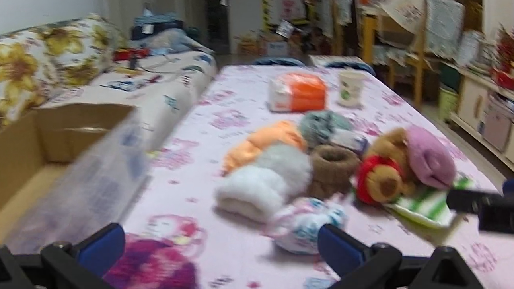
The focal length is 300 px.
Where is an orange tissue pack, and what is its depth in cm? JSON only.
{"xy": [298, 91], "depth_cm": 57.3}
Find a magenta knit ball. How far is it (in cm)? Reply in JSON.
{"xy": [149, 270], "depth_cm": 19.9}
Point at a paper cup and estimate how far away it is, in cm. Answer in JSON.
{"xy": [350, 87], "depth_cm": 59.5}
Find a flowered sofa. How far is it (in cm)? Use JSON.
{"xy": [26, 69], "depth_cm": 88.8}
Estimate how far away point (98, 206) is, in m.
0.264
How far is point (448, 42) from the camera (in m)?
1.407
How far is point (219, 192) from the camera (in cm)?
31.5
